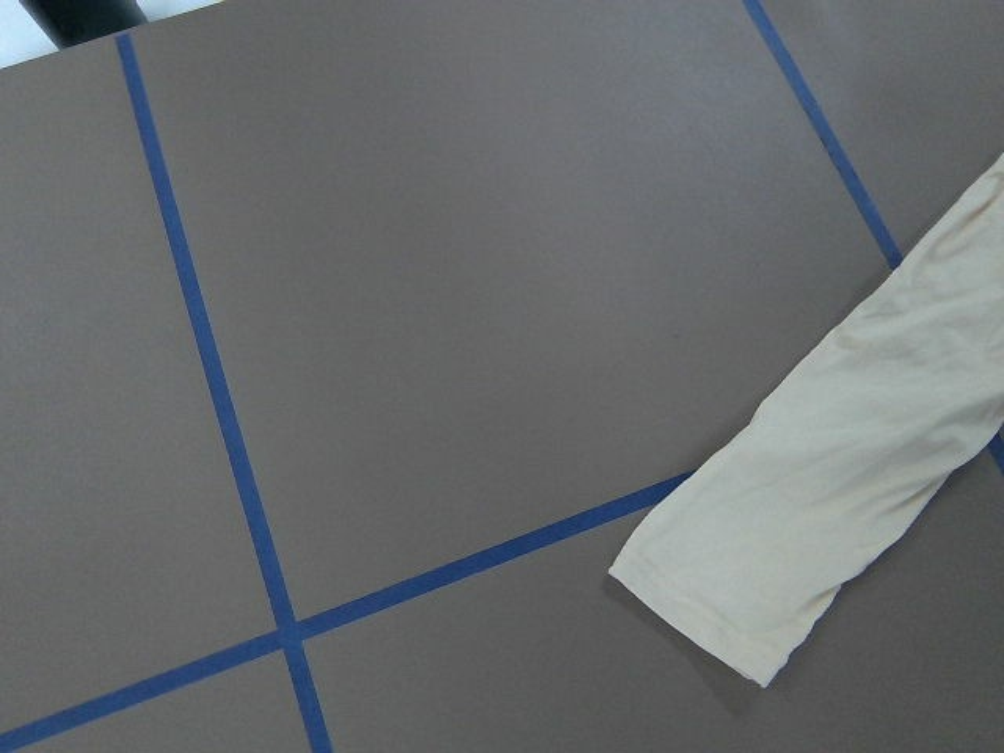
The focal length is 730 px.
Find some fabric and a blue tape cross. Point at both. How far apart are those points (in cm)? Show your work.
Fabric: pixel (744, 556), depth: about 38.9 cm
Blue tape cross: pixel (248, 494), depth: about 40.0 cm
Gap across the image: about 26.9 cm
Depth gap = 40.0 - 38.9 = 1.1 cm
Total distance = sqrt(gap across the image^2 + depth gap^2) = sqrt(26.9^2 + 1.1^2) = 26.9 cm
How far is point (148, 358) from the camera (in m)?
0.419
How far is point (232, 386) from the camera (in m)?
0.415
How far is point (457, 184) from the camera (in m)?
0.449
